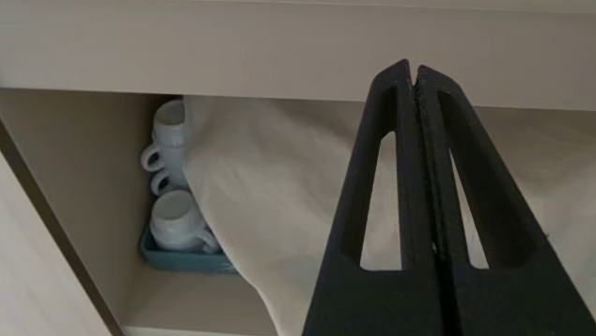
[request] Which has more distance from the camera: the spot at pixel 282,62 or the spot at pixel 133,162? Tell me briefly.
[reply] The spot at pixel 133,162.
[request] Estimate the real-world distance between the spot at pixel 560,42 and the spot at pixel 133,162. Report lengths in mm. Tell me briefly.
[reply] It comes to 561 mm.
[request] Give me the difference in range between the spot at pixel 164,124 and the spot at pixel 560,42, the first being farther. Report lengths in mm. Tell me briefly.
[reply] About 406 mm.
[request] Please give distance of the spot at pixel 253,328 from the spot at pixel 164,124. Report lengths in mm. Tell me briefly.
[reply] Looks like 274 mm.
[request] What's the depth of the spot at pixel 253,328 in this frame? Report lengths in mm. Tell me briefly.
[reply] 775 mm.
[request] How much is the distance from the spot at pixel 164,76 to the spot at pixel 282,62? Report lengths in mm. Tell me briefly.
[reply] About 94 mm.
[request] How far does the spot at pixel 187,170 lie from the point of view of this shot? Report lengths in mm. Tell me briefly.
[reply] 757 mm or so.
